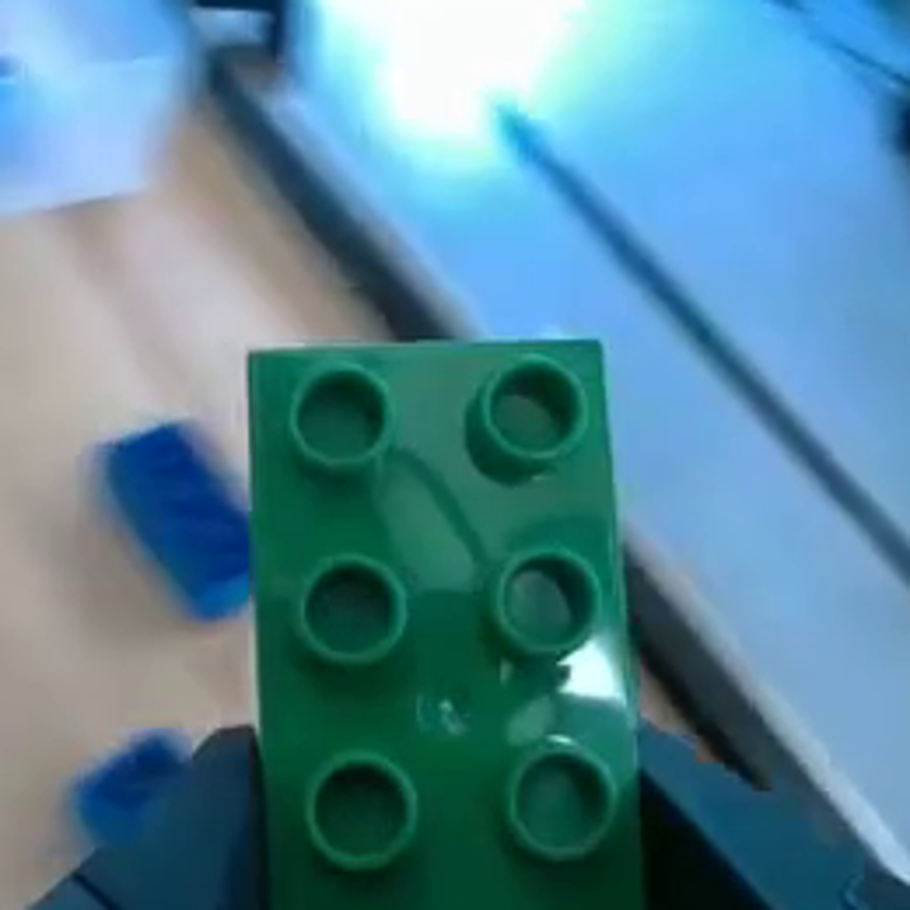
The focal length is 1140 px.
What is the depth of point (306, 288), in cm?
46.5
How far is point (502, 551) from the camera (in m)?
0.097
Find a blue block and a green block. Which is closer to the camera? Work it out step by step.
Blue block: pixel (176, 498), depth ≈ 36.6 cm
Green block: pixel (449, 698), depth ≈ 9.5 cm
Compare the depths: 9.5 < 36.6
Closer to the camera: green block
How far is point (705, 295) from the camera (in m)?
1.952
